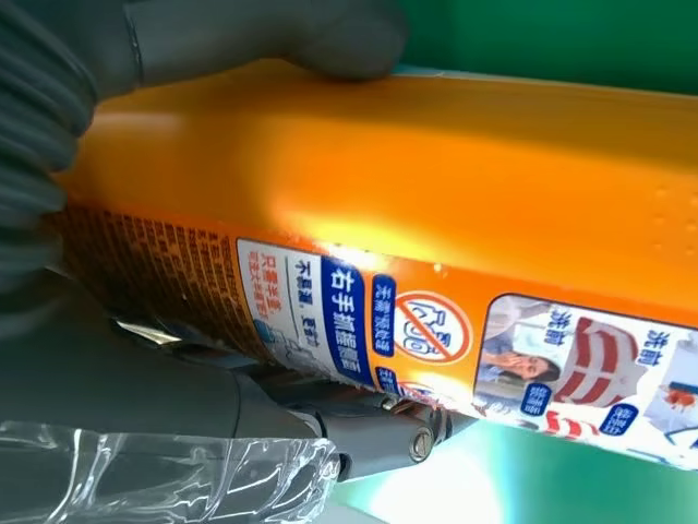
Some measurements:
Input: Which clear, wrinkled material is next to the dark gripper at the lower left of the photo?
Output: Plastic
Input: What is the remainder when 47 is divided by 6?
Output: The remainder is 5.
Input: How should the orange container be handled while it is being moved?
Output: It should be gripped firmly but without excessive squeezing, so that it neither slips nor leaks.
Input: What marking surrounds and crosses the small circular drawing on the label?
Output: A red ring with a diagonal bar, in the style of a prohibition sign, surrounds and crosses it.
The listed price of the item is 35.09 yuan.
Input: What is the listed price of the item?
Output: 35.09 yuan
Input: Measure the straight-line distance from the bottle at pixel 539,218 to the spot at 554,366. Round it.
Output: 3 centimetres
